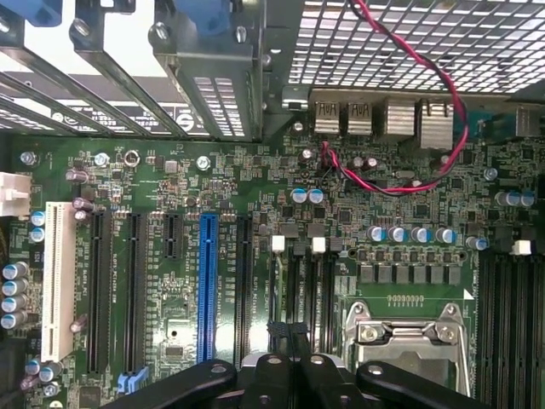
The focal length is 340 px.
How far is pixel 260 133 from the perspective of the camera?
7.25 inches

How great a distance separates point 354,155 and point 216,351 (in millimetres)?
139

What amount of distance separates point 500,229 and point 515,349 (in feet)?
0.238

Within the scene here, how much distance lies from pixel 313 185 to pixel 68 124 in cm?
13.4

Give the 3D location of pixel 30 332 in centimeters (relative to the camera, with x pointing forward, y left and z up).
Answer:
(18.8, 13.7, -7.0)

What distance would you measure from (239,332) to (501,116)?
0.191 meters

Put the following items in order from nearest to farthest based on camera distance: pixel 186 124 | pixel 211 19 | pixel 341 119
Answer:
1. pixel 211 19
2. pixel 186 124
3. pixel 341 119

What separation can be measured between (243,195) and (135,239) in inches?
2.58

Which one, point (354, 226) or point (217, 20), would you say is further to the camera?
point (354, 226)

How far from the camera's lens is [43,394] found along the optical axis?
190mm

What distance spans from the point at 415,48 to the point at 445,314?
0.501ft

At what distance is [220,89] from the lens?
110 mm

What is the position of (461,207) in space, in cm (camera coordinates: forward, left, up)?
(19.9, -11.4, 0.1)

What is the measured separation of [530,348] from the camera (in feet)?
0.650

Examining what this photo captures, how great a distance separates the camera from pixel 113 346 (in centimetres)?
19.1

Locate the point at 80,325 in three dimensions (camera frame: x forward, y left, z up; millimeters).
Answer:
(183, 105, -65)

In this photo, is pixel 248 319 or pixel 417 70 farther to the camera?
pixel 248 319

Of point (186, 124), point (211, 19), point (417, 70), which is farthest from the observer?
point (186, 124)

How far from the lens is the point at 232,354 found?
19.4 centimetres

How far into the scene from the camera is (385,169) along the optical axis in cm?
19.8

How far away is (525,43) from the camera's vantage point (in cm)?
11.3

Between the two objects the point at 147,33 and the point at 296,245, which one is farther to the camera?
the point at 296,245

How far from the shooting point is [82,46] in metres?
0.087
